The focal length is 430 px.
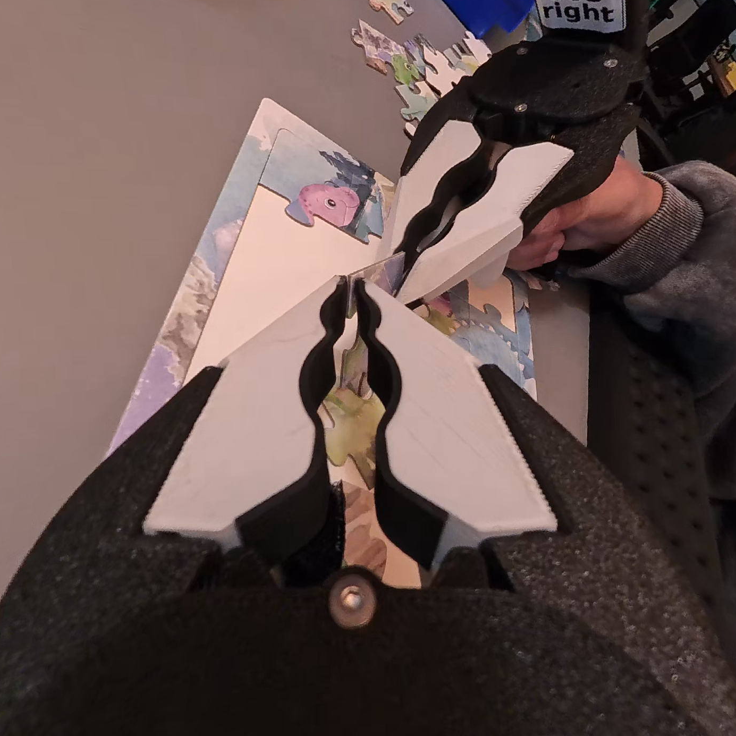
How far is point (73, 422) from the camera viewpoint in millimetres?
128

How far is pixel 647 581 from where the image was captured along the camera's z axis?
0.062 metres

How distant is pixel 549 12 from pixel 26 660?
0.878ft

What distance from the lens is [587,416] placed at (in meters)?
0.306

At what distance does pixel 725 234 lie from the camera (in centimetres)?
27.9

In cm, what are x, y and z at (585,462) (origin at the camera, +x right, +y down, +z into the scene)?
(3.7, 1.5, 7.7)

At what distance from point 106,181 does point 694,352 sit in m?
0.401

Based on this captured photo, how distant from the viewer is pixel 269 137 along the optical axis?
0.206 meters

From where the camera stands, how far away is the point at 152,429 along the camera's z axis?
80 millimetres

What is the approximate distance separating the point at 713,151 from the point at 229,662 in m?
1.599

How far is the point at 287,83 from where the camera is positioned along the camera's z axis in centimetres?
22.7

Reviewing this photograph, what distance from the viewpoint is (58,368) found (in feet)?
0.422

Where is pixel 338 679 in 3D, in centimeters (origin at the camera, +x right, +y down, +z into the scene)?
(-0.3, 3.2, 4.9)

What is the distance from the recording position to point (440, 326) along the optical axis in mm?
239

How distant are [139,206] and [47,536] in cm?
13.4

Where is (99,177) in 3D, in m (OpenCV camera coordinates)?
(-0.101, -0.073, 0.150)
